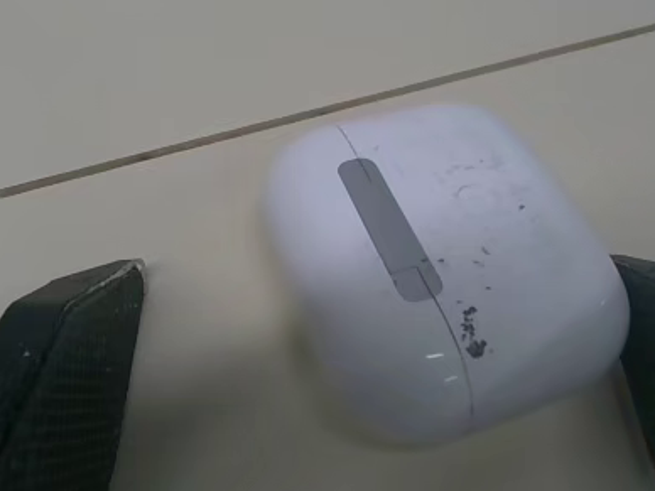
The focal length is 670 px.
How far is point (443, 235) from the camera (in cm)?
8.9
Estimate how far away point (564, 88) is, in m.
0.135
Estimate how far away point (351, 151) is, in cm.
9.9
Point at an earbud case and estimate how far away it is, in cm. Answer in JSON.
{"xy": [439, 267], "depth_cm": 8.5}
